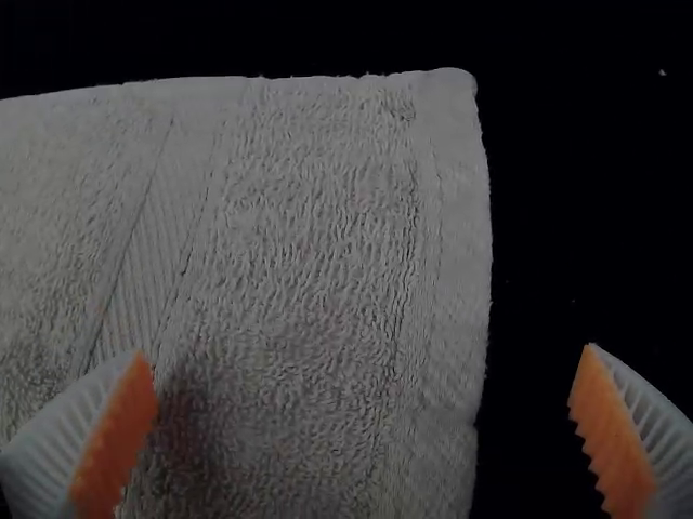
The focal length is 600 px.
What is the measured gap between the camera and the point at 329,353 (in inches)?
4.76

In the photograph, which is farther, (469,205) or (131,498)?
(469,205)

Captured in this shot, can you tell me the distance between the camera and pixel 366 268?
0.128m

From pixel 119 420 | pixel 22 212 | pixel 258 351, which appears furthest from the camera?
pixel 22 212

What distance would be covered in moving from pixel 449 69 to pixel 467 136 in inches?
0.93

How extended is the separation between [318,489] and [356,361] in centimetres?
2.7

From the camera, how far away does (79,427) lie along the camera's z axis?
9.5cm

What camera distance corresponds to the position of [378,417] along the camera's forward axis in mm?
113

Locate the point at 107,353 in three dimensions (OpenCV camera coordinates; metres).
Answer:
(-0.056, 0.019, 0.125)

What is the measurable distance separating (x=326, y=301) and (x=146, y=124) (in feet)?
0.252

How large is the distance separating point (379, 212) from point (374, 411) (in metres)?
0.045

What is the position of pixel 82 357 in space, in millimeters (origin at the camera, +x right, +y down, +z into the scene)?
(-63, 20, 125)

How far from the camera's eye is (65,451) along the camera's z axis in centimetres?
8.9

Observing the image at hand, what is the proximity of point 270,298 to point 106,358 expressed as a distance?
0.133 ft

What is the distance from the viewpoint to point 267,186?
0.141 m

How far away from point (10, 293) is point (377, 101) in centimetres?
11.1

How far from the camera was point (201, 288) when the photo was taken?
5.12 inches

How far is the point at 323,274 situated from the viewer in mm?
128

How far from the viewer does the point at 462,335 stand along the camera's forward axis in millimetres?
120

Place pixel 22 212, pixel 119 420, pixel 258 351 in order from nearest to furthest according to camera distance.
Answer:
pixel 119 420, pixel 258 351, pixel 22 212

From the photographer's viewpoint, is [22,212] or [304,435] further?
[22,212]

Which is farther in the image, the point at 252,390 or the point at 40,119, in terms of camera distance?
the point at 40,119

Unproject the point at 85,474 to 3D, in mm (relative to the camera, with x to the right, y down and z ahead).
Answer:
(-46, 35, 87)
